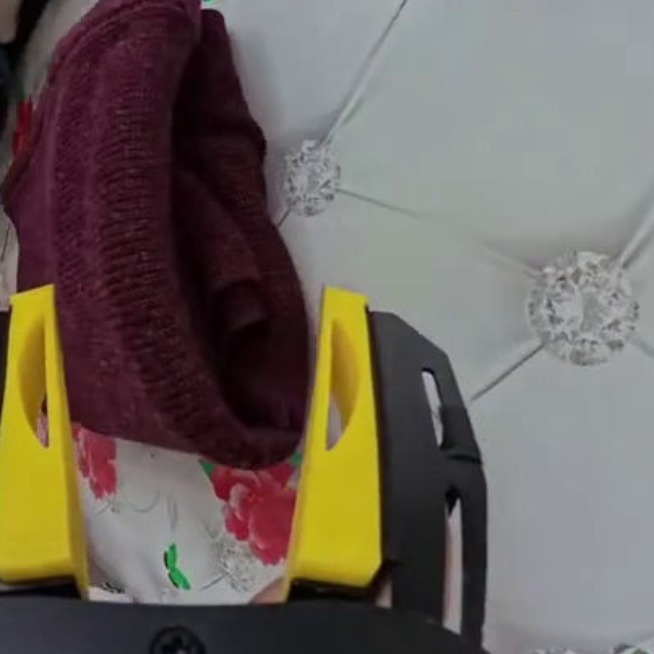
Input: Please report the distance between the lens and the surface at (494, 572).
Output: about 19.9 cm
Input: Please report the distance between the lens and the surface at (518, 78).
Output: about 16.5 cm
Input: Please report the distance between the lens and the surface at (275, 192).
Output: about 25.4 cm
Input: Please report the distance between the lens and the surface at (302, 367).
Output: about 23.8 cm
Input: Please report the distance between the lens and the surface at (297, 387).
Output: about 23.5 cm
